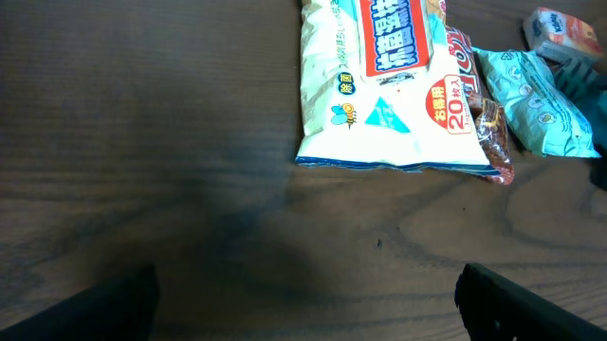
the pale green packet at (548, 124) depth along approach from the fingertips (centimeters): 16.6
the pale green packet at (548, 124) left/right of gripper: right
